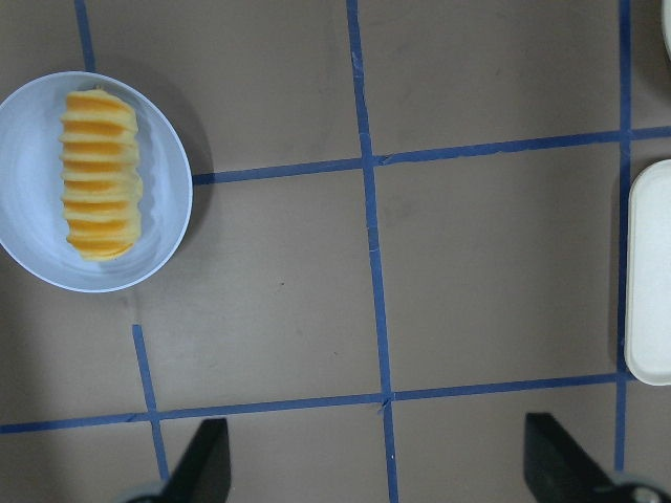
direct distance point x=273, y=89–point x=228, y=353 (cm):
26.3
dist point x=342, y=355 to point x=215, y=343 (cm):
12.9
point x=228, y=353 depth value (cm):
49.7
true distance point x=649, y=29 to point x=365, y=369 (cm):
40.8
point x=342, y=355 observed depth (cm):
49.5
